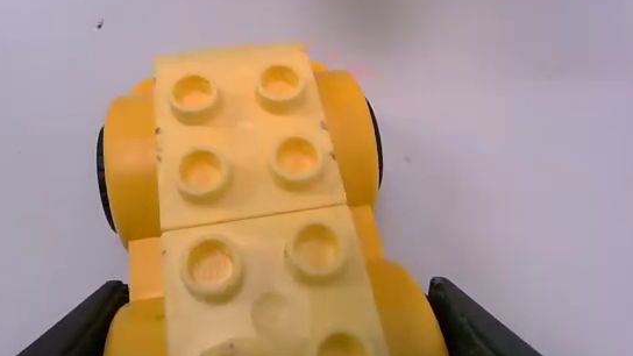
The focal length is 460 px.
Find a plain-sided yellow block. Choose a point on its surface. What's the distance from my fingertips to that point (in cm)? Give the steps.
Where the fingertips would meet: pixel (277, 307), depth ≈ 9.5 cm
Plain-sided yellow block: pixel (274, 326), depth ≈ 7.1 cm
Forward = object depth - fingertip depth = 7.1 - 9.5 = -2.4 cm
Right of the fingertips ≈ -0.1 cm
Down from the fingertips ≈ -0.6 cm
Straight-line distance = √(forward² + right² + down²) = √((-2.4)² + (-0.1)² + (-0.6)²) = 2.5 cm
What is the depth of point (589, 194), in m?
0.122
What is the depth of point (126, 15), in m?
0.157
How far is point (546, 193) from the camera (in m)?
0.122
